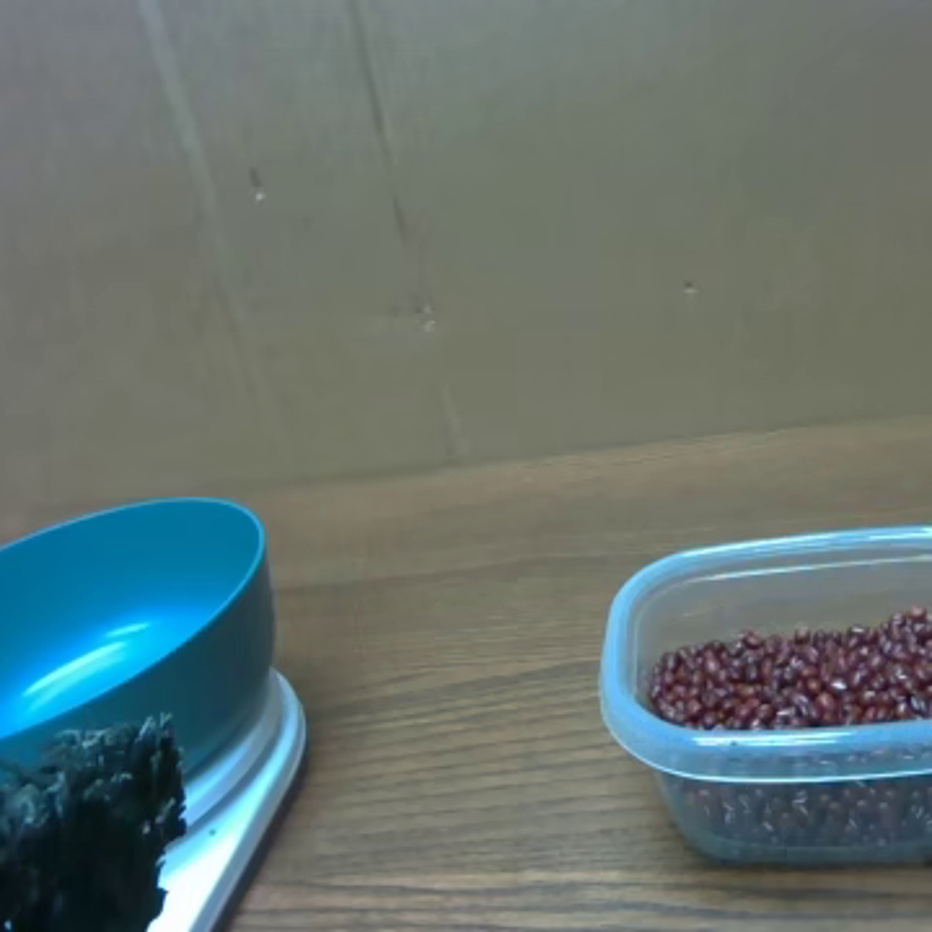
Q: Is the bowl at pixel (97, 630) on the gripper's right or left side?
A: left
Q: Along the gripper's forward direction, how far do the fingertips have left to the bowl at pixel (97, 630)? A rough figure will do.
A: around 10 in
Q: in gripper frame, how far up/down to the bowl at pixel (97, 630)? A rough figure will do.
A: down by 7 in
